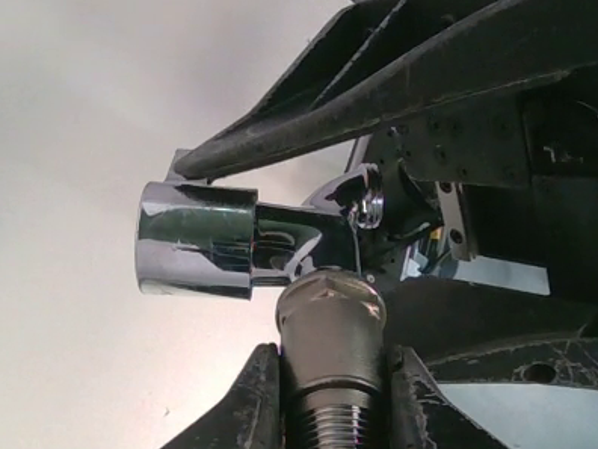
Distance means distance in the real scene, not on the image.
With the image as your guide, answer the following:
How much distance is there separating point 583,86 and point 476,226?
6.6cm

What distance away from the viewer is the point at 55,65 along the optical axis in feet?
1.73

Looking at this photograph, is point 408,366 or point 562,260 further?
point 562,260

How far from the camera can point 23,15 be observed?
53.0 centimetres

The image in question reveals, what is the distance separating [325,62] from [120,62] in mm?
408

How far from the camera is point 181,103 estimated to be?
575 millimetres

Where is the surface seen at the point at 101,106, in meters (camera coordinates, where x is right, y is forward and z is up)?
(-0.154, 0.532, 0.091)

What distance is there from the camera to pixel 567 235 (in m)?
0.18

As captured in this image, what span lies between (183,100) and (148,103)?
0.03m

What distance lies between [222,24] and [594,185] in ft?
1.72

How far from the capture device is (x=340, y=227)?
0.16m

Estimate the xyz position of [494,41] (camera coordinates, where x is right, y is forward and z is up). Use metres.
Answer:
(0.043, 0.143, 0.040)

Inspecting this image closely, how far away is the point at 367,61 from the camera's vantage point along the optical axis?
17.4cm

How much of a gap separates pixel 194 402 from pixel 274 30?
387 millimetres

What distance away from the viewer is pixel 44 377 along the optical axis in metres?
0.42

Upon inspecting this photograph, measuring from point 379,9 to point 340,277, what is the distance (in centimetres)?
8.8

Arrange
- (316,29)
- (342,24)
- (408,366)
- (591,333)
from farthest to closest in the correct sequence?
(316,29), (342,24), (591,333), (408,366)

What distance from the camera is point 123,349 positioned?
1.501ft

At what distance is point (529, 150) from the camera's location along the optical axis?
0.589ft

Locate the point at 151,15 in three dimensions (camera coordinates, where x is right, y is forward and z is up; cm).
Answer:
(-12.8, 59.7, 18.1)

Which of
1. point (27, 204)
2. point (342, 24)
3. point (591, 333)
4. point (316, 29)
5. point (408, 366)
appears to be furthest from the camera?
point (316, 29)

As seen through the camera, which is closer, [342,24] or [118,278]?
[342,24]
